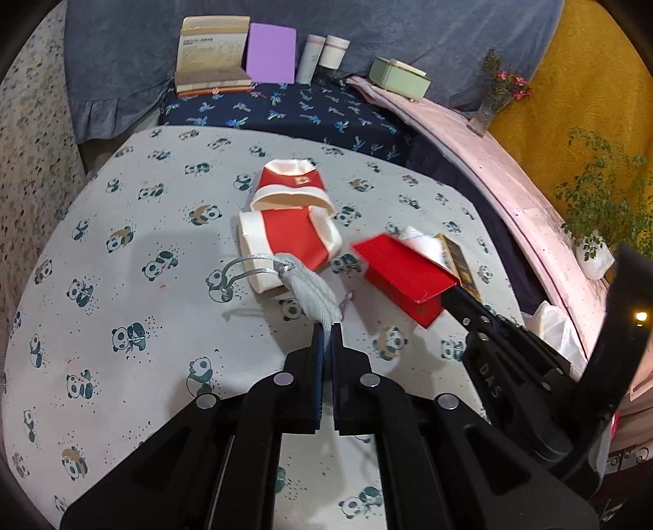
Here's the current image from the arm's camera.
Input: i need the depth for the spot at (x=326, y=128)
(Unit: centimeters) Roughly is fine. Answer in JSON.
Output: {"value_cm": 54}
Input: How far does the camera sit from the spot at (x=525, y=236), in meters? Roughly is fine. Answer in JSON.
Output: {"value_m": 0.42}
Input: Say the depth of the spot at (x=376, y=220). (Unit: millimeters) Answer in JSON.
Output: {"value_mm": 314}
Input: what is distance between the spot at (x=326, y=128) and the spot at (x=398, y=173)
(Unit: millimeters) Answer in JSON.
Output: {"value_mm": 247}
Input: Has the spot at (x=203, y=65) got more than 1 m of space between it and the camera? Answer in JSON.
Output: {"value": false}
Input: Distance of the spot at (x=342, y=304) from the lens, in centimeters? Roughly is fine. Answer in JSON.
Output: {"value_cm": 23}
